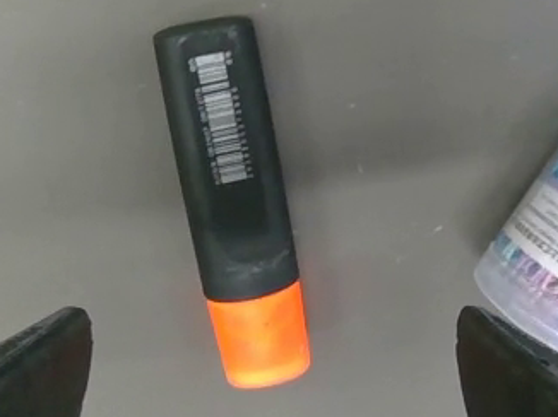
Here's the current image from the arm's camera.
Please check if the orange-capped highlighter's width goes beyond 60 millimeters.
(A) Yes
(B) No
B
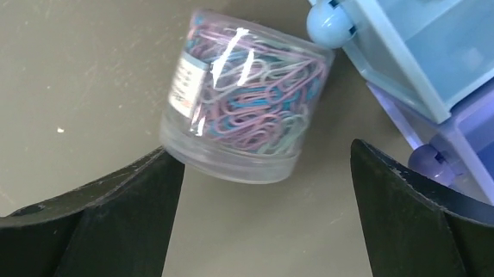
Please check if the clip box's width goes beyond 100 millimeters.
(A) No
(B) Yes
A
